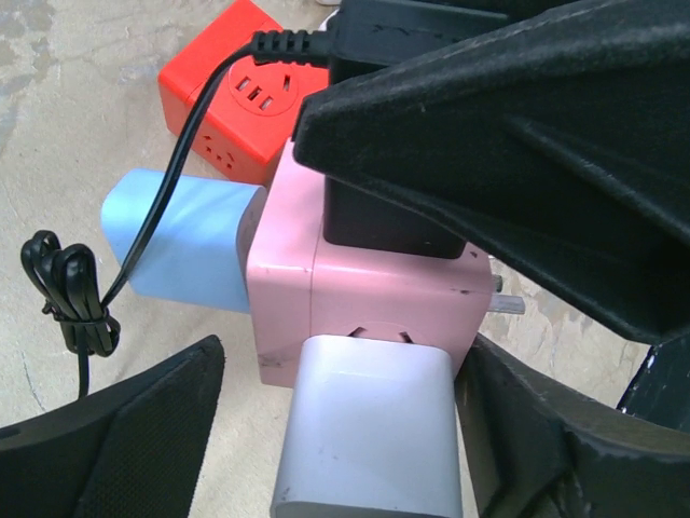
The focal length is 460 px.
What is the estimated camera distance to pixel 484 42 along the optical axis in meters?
0.068

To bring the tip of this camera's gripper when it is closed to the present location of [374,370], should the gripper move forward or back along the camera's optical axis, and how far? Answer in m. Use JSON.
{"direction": "back", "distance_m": 0.039}

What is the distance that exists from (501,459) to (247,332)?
0.165 m

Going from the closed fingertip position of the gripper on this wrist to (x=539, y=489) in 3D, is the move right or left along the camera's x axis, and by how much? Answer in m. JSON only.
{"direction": "right", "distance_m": 0.038}

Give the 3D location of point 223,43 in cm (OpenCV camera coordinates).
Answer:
(-5.3, -9.4, 20.5)

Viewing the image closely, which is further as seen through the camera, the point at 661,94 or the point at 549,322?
the point at 549,322

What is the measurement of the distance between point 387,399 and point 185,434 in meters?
0.056

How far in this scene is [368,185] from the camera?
0.084 m

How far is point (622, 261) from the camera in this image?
88 millimetres

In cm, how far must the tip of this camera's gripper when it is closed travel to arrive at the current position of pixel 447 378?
4.4

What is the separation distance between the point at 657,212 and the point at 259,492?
229 mm

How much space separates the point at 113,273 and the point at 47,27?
0.131 metres

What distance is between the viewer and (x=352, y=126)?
0.249ft

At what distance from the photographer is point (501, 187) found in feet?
0.261

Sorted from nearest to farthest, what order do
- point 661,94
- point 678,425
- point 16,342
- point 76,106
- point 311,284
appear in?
point 661,94, point 311,284, point 16,342, point 76,106, point 678,425

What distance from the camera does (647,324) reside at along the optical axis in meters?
0.085

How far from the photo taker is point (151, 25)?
25.8 centimetres

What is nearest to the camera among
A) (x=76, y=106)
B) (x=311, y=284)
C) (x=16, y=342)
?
(x=311, y=284)

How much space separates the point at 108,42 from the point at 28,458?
0.804ft

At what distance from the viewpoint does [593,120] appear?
66 mm

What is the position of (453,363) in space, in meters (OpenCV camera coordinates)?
(0.028, 0.027, 0.119)

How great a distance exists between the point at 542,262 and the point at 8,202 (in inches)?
9.61

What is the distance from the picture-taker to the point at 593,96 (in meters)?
0.063

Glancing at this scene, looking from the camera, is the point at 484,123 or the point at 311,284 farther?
the point at 311,284

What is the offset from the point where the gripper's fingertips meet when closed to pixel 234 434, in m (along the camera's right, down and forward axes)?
(-0.056, 0.064, 0.090)

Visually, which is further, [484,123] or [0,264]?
[0,264]

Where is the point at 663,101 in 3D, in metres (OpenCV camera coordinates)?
(0.044, -0.022, 0.061)
